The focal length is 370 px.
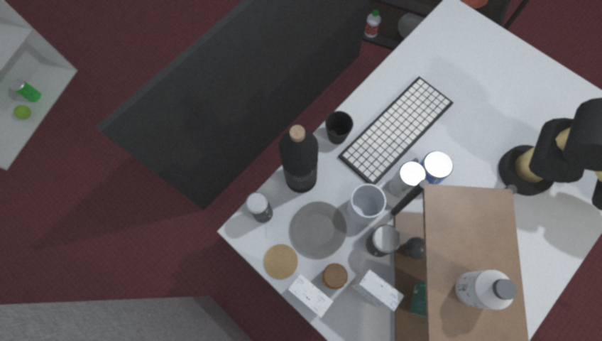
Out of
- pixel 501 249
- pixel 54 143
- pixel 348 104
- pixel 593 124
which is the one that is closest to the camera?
pixel 501 249

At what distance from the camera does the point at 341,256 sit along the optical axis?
37.45 inches

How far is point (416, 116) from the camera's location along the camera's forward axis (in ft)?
3.452

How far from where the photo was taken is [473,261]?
0.674 meters

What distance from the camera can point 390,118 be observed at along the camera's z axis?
105.2cm

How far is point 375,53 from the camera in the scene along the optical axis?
1.874 meters

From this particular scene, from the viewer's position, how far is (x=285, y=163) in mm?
806

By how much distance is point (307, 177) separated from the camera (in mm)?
886

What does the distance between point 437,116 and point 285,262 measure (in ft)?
1.958

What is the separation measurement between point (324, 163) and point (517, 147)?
1.730 ft

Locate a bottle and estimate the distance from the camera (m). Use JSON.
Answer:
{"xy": [485, 289], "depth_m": 0.565}

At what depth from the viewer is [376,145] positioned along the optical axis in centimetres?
102.8

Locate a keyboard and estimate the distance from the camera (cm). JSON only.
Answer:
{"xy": [395, 131], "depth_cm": 104.3}

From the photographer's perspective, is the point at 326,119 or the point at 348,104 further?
the point at 348,104

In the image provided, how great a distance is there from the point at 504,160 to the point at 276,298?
3.300ft

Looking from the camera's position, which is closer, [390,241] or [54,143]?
[390,241]

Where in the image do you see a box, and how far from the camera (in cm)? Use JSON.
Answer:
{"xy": [310, 295], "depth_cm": 76.5}

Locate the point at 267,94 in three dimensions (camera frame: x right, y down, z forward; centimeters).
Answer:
(-12.3, -28.2, 136.3)

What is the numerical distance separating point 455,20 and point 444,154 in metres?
0.528

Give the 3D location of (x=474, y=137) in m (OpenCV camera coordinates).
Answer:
(0.497, -0.095, 1.046)
